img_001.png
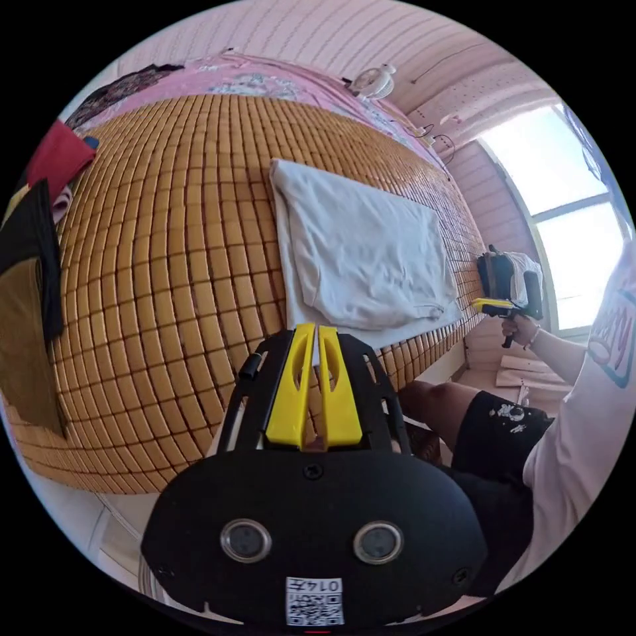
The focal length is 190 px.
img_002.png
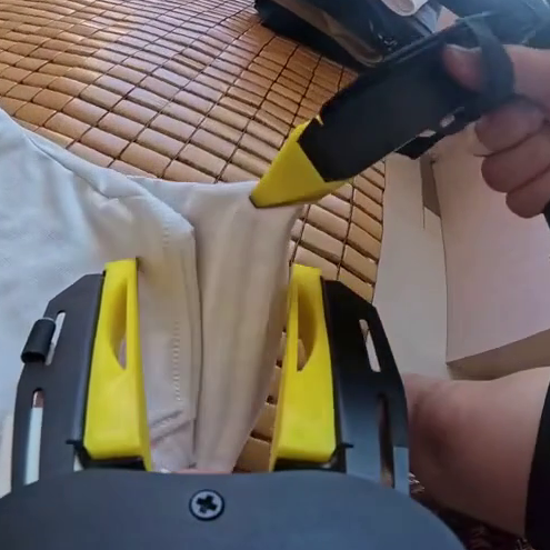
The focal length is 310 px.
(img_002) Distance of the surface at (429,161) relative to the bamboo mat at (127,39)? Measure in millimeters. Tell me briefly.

I'd say 1627 mm.

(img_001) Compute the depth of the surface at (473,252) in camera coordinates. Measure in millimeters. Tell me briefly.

Roughly 633 mm from the viewpoint.

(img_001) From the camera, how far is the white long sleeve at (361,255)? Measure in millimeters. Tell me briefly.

302 mm, roughly.

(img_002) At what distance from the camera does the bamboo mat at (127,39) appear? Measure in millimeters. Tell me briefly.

The bamboo mat at (127,39) sits about 280 mm away.

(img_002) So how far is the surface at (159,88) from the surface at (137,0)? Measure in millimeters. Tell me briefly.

Around 271 mm, point to point.

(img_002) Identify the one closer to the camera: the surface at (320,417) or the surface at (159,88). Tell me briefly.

The surface at (320,417).

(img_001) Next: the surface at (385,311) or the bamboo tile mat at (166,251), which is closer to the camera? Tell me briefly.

The bamboo tile mat at (166,251).

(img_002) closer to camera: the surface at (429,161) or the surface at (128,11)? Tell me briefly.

Closer: the surface at (128,11)

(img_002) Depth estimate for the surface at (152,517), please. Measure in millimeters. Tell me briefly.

Depth: 43 mm.

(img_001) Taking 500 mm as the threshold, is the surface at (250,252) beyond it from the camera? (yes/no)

No.

